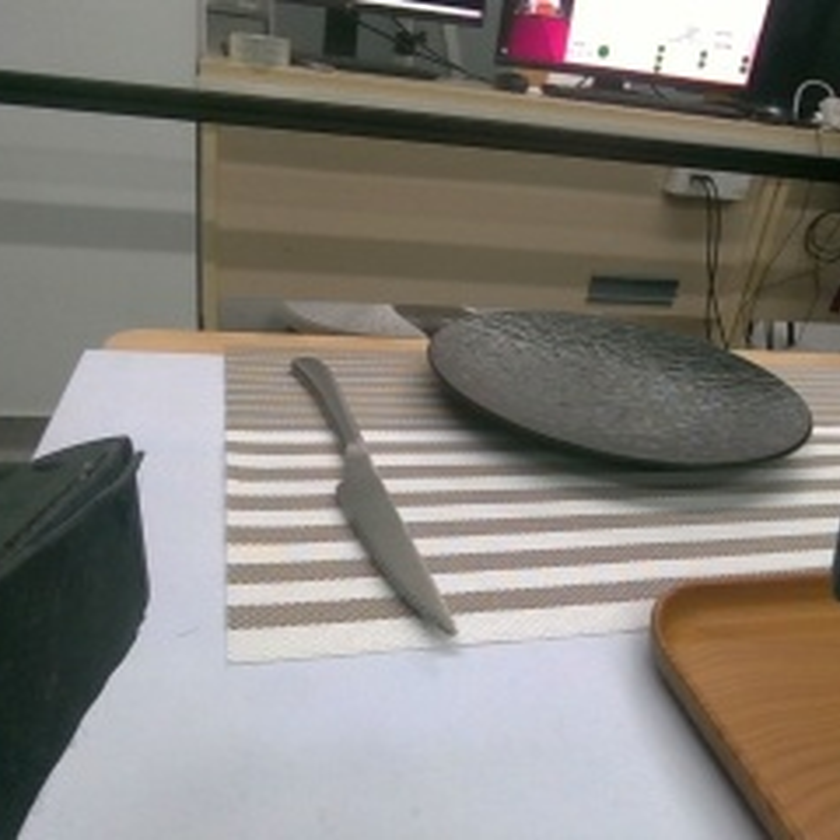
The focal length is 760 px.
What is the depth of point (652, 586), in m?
0.282
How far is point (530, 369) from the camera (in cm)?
44.3
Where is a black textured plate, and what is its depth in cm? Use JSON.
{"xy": [628, 393], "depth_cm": 43.7}
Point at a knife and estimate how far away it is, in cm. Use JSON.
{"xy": [365, 502], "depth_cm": 30.7}
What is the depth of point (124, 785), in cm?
18.5
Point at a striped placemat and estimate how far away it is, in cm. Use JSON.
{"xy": [554, 533], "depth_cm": 30.7}
